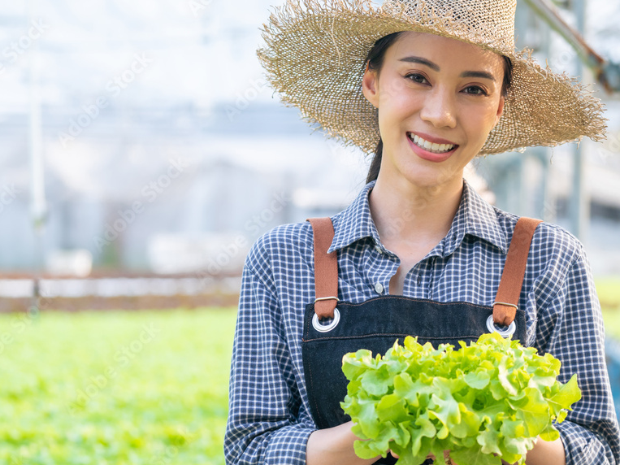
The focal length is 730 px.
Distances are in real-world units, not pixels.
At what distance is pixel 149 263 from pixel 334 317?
711 inches

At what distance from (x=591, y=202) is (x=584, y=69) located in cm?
1796

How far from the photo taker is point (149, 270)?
58.1 ft

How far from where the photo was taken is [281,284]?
1.41 m

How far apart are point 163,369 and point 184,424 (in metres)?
2.25

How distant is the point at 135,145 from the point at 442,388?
1877cm

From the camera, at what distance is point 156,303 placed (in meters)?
12.5

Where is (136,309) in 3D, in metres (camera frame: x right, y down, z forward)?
(-2.94, 1.30, 12.34)

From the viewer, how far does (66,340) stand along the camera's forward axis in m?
8.53

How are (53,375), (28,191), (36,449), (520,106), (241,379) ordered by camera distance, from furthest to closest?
(28,191)
(53,375)
(36,449)
(520,106)
(241,379)

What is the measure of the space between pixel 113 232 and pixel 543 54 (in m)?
14.2

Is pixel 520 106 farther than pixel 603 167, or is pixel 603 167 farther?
pixel 603 167

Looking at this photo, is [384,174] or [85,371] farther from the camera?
[85,371]

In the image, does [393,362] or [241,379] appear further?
[241,379]

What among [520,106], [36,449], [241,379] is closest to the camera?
[241,379]

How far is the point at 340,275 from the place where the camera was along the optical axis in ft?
4.72

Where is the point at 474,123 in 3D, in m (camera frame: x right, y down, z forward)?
(0.31, -0.21, 1.38)

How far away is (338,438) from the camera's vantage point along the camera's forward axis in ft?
4.01

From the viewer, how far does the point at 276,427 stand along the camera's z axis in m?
1.34

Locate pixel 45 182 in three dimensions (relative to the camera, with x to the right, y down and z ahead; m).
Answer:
(-6.89, -1.30, 18.97)

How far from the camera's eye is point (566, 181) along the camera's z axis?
2008 centimetres

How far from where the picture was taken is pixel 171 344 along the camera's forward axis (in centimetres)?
848

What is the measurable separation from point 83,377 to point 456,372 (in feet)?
18.9
